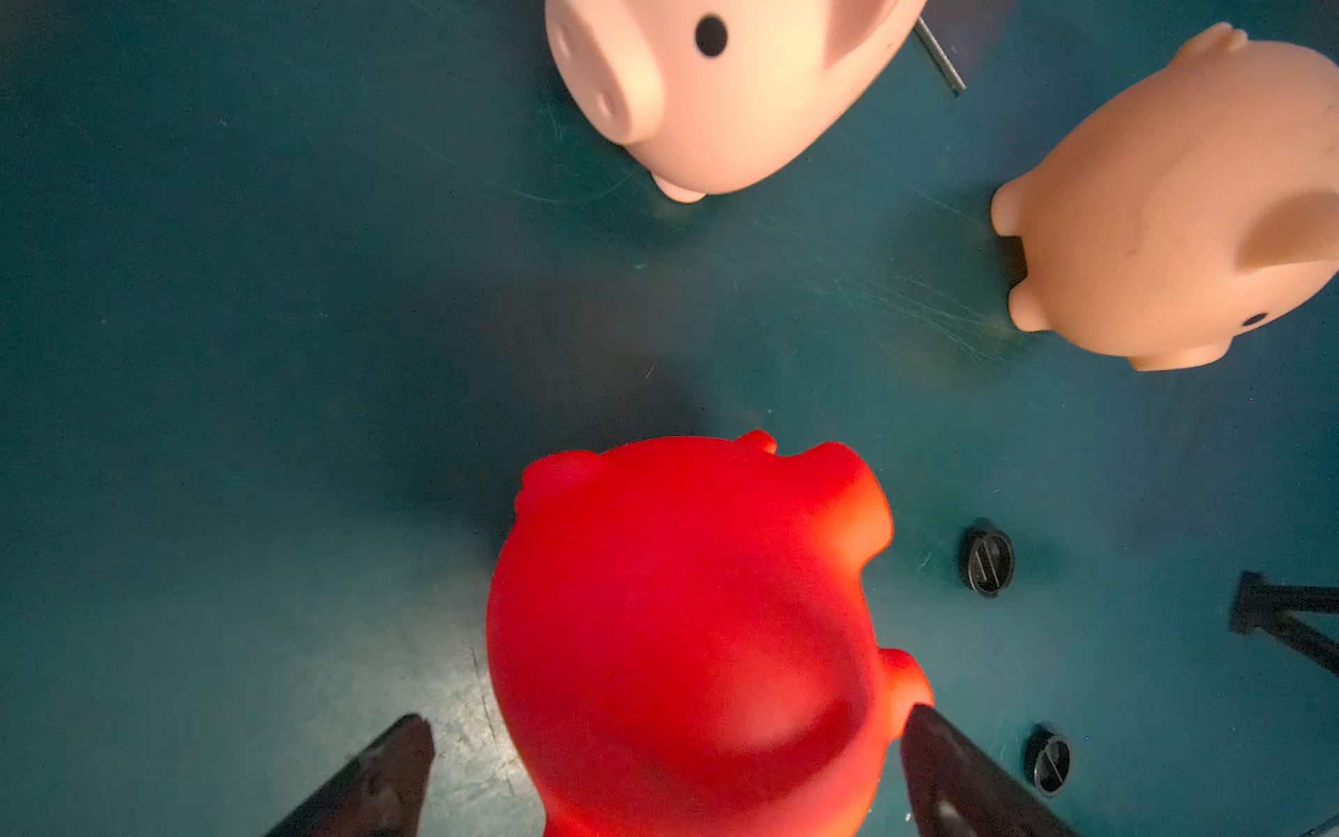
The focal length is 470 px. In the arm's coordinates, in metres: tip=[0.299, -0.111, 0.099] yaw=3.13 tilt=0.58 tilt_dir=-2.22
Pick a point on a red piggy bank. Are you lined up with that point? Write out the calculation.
Red piggy bank: at (688, 616)
Where the gripper would land: (663, 697)
Gap right in the image ~ 0.003 m
Gap up in the image ~ 0.017 m
Image right, in the arm's axes = (cos(yaw), sin(yaw)) = (cos(3.13), sin(3.13)) = (-1.000, 0.012)
Image up, in the arm's axes = (-sin(yaw), cos(yaw)) = (-0.012, -1.000)
Move = gap right * image right + gap up * image up = 0.003 * (-1.000, 0.012) + 0.017 * (-0.012, -1.000) = (-0.003, -0.017) m
Target = tip + move = (0.299, -0.111) + (-0.003, -0.017) = (0.296, -0.128) m
Length of the move = sqrt((-0.003)**2 + (-0.017)**2) = 0.017 m
Lined up (within 0.02 m)? 0.017 < 0.02, so yes
